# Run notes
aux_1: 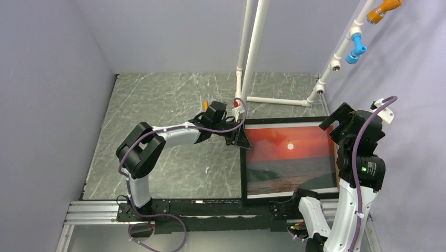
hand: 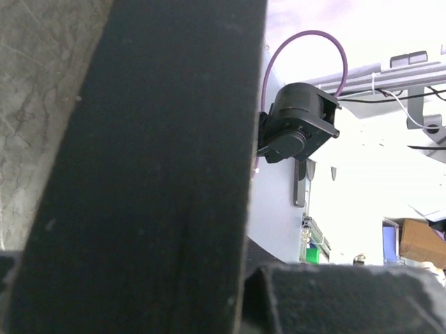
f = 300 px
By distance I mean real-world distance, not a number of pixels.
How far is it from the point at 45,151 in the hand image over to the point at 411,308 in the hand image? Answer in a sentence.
The straight-line distance between the point at 45,151 in the hand image and the point at 411,308 in the hand image is 9 inches.
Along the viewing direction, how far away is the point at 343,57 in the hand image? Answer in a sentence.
In camera coordinates, the point at 343,57 in the hand image has a depth of 20 inches.
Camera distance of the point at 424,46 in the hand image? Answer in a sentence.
The depth at the point at 424,46 in the hand image is 24 inches.
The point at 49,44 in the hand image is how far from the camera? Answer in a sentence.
The point at 49,44 in the hand image has a depth from the camera of 9 inches.
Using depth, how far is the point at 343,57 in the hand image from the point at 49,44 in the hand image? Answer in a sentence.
The real-world distance between the point at 343,57 in the hand image and the point at 49,44 in the hand image is approximately 17 inches.
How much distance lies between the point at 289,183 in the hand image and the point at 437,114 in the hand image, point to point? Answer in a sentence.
Taking depth into account, the point at 289,183 in the hand image and the point at 437,114 in the hand image are 14 inches apart.
